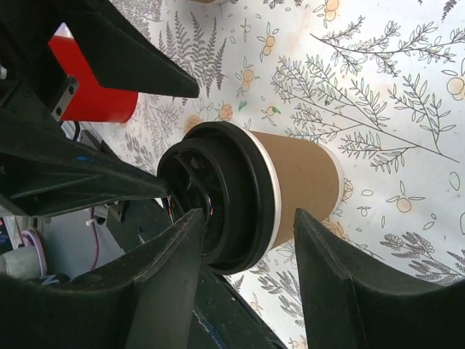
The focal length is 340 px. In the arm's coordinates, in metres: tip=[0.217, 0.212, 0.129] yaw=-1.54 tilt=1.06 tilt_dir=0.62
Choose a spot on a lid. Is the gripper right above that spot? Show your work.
Lid: at (221, 194)
Spot straight below the gripper: (369, 194)
Offset right in the picture: about -0.026 m
Offset up in the picture: about 0.008 m
Picture right, in the arm's axes = (cos(yaw), sin(yaw)) = (cos(-1.54), sin(-1.54)) = (0.031, -1.000)
Picture up, in the arm's axes = (-sin(yaw), cos(yaw)) = (1.000, 0.031)
Move = offset right * picture right + offset up * picture up = -0.026 * (0.031, -1.000) + 0.008 * (1.000, 0.031) = (0.007, 0.026) m
Goal = tip + move = (0.217, 0.212) + (0.007, 0.026) = (0.224, 0.238) m
Distance to move = sqrt(0.007^2 + 0.026^2) = 0.027 m
Lined up (within 0.02 m)? 0.027 >= 0.02, so no
